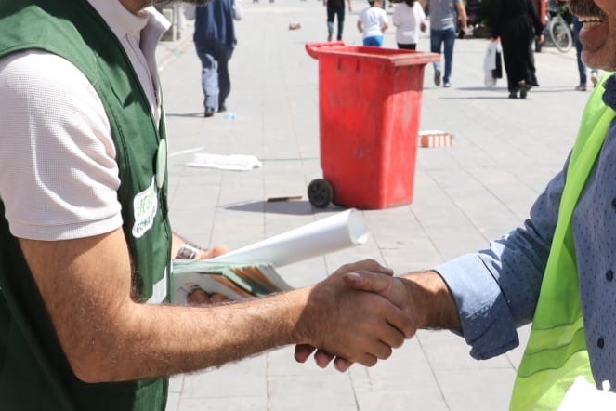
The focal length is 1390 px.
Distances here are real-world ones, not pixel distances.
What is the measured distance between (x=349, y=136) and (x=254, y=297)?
8.21 m

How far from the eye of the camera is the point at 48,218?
2.01 meters

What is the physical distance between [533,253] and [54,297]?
3.46 ft

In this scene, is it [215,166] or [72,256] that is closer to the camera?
[72,256]

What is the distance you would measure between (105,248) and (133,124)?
9.6 inches

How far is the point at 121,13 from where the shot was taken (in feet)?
7.52

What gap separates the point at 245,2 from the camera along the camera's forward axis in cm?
6633

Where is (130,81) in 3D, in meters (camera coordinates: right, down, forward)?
(-0.29, -0.20, 2.27)

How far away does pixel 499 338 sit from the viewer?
8.71 feet

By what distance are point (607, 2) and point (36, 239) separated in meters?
1.02

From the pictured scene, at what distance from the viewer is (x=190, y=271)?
8.58ft

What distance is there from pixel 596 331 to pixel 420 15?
18806 mm

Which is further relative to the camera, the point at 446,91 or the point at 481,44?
the point at 481,44

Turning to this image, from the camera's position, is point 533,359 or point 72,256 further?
point 533,359

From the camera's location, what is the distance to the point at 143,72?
2388mm

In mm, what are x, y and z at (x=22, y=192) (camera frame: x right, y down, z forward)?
(-403, -20, 2008)

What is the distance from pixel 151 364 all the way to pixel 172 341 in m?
0.05

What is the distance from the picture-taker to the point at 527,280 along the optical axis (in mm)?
2712

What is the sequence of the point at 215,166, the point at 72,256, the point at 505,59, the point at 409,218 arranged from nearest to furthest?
the point at 72,256
the point at 409,218
the point at 215,166
the point at 505,59

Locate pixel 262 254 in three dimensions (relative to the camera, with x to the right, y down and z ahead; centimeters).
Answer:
(-8, 9, 259)

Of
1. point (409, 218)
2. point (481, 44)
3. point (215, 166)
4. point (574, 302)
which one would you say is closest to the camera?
point (574, 302)

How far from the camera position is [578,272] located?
2.54m

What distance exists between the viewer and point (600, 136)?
98.3 inches
